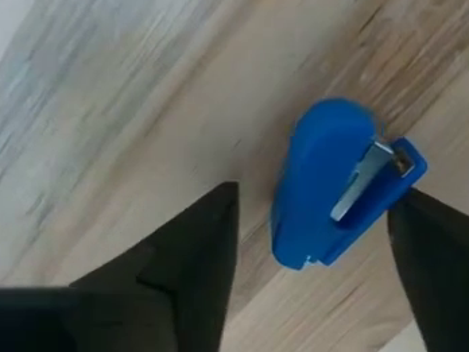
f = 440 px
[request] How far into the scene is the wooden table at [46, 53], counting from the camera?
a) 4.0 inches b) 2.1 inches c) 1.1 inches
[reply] a
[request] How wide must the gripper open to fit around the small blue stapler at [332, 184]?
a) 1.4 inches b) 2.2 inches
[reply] a
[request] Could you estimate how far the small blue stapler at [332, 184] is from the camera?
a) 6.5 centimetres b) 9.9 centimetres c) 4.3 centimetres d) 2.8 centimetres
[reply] b
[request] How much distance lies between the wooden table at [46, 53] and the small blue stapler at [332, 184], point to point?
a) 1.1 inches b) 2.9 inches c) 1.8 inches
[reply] b
